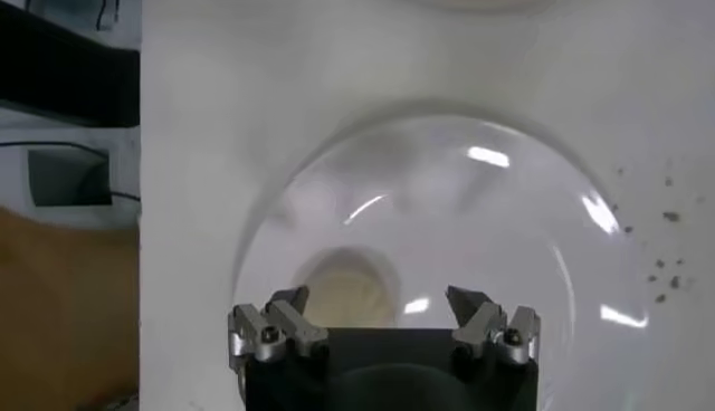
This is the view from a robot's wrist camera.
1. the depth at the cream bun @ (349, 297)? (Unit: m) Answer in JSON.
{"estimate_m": 0.255}
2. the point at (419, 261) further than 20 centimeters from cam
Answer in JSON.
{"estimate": true}
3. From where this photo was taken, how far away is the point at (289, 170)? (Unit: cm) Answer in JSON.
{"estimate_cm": 30.2}
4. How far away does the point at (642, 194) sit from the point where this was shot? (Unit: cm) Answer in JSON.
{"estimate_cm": 31.5}
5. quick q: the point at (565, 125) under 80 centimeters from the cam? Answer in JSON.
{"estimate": true}
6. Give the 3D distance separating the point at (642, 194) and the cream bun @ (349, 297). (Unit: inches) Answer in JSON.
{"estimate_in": 10.5}
